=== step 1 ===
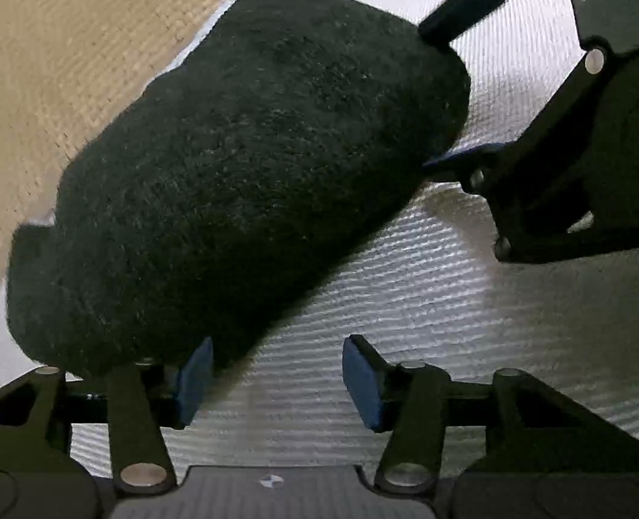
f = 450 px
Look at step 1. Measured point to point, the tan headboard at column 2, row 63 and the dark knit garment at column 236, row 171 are 20.7in apart.
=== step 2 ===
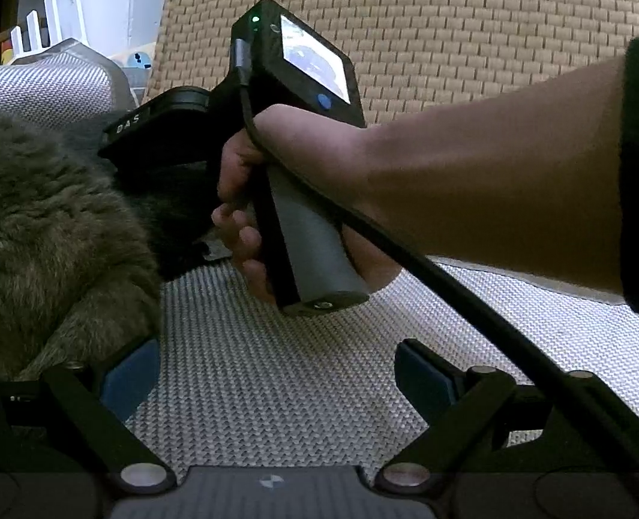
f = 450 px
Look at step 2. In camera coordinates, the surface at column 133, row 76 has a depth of 18.1in.
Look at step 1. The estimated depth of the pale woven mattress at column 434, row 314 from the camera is 6.6in.
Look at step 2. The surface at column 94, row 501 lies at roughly 2.1in from the camera.
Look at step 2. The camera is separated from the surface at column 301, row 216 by 7.5in.
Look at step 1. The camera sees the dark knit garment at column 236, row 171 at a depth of 7.1in.
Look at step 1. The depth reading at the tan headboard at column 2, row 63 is 17.9in.
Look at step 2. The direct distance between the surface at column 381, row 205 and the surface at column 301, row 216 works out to 1.6in.
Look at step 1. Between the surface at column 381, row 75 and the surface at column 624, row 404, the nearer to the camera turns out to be the surface at column 624, row 404.
